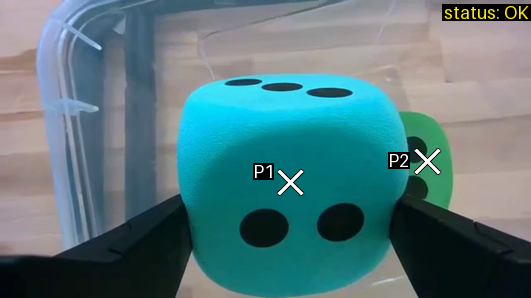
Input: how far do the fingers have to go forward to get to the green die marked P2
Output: Around 0.059 meters to go.
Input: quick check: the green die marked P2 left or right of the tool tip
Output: Right, as far as I can tell.
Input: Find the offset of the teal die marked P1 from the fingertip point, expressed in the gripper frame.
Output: Should be 0.003 meters to the left, 0.019 meters up and 0.024 meters back.
